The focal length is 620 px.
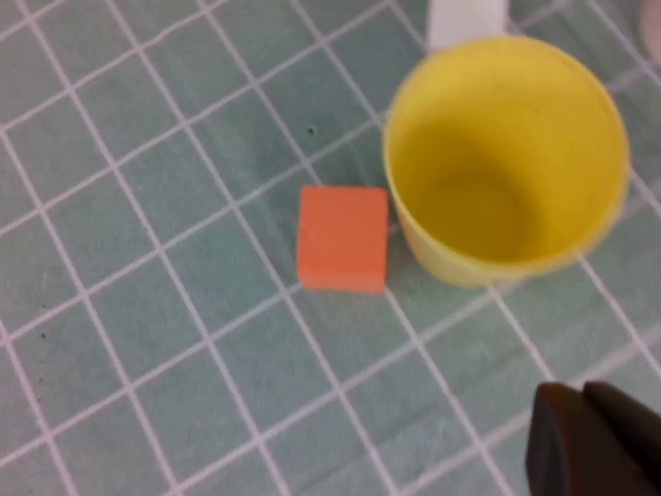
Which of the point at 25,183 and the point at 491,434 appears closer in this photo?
the point at 491,434

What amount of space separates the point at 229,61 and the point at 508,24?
14.3cm

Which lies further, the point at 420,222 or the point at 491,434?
the point at 420,222

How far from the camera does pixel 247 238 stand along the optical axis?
0.978ft

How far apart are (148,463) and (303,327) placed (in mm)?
90

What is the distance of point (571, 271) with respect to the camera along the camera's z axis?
28.6 centimetres

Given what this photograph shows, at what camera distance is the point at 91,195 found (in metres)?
0.308

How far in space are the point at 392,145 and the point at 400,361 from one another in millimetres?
102

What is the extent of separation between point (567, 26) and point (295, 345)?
0.209 meters

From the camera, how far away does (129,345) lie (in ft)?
0.949

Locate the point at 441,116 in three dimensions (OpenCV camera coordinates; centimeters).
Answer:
(4.9, -5.8, 25.8)

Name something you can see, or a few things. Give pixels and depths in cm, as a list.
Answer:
- yellow cup [506, 155]: 28.1 cm

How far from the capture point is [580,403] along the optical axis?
0.103m

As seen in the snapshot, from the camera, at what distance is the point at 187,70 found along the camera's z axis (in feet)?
1.055

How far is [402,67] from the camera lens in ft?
1.034

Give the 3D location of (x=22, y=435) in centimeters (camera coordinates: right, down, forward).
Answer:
(-13.5, 8.1, 28.3)

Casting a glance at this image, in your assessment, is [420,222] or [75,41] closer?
[420,222]

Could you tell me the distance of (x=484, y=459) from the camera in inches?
10.56
